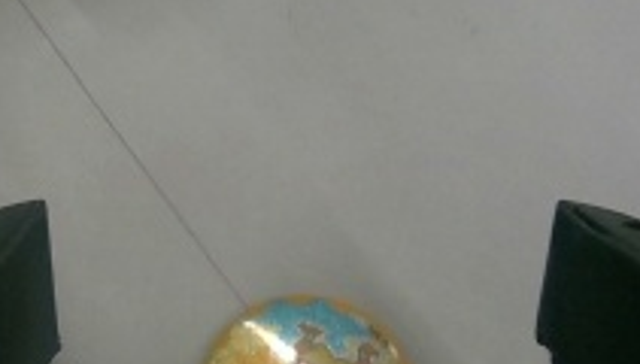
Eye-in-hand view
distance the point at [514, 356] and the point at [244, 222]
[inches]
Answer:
2.5
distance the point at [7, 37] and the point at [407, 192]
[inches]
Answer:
4.2
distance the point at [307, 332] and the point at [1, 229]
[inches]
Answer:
2.7
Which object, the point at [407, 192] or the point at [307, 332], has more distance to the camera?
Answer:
point at [407, 192]
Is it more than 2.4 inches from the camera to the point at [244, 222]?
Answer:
yes
